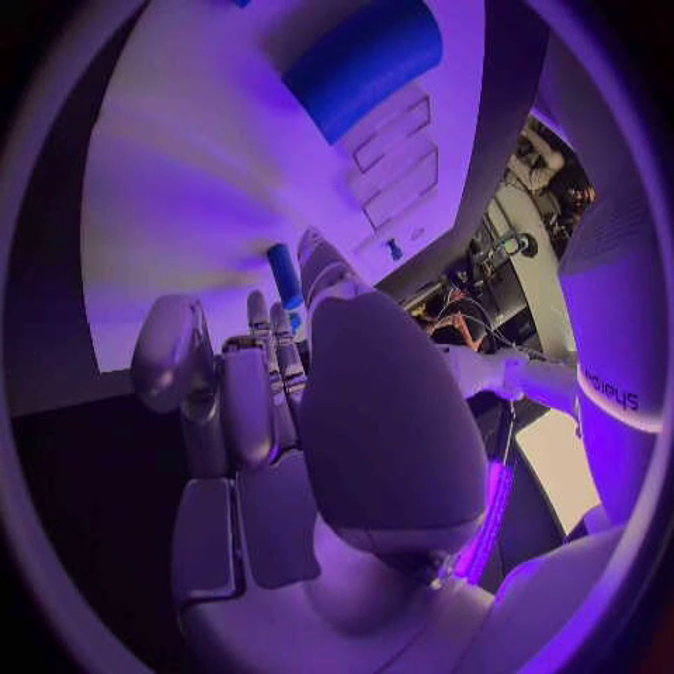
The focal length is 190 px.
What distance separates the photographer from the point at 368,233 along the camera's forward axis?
0.190 m

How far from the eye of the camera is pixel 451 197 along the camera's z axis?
19.2 cm

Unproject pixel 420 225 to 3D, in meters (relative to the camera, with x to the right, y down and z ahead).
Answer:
(0.119, -0.118, 0.219)

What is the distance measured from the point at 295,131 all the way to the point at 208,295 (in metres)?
0.125

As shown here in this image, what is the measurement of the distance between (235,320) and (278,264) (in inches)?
4.33

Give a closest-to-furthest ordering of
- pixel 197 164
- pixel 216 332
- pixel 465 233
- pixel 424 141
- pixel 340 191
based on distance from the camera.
pixel 197 164, pixel 424 141, pixel 340 191, pixel 216 332, pixel 465 233

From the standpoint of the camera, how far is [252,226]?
4.45 inches

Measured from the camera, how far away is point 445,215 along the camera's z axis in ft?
0.758

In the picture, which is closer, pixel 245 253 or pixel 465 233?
pixel 245 253

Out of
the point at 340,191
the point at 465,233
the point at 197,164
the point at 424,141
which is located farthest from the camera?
the point at 465,233

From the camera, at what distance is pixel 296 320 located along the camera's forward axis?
29.0 centimetres

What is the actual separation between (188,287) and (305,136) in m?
0.118

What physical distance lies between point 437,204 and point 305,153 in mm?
187

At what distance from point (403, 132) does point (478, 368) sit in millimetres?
493

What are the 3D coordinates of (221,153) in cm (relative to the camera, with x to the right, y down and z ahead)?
(-5.3, -7.0, 6.5)

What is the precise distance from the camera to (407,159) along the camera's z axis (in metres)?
0.100

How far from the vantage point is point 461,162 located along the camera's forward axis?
0.138m

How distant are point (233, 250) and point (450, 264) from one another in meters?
0.657

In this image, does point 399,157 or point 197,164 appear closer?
point 197,164

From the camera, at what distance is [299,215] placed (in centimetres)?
12.8

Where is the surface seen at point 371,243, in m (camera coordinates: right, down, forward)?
(0.045, -0.084, 0.203)

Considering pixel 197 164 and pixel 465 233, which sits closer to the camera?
pixel 197 164

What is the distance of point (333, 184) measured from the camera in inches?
4.61
